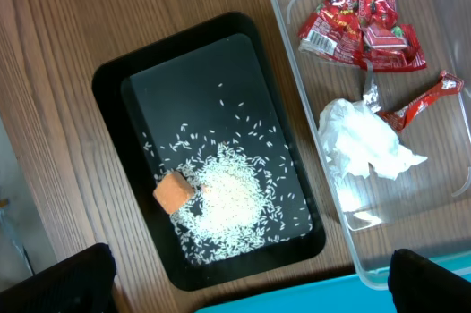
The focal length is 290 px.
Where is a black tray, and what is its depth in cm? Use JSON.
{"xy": [155, 95], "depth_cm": 33.9}
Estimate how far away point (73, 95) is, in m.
0.351
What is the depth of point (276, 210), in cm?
34.8
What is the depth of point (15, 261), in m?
1.304
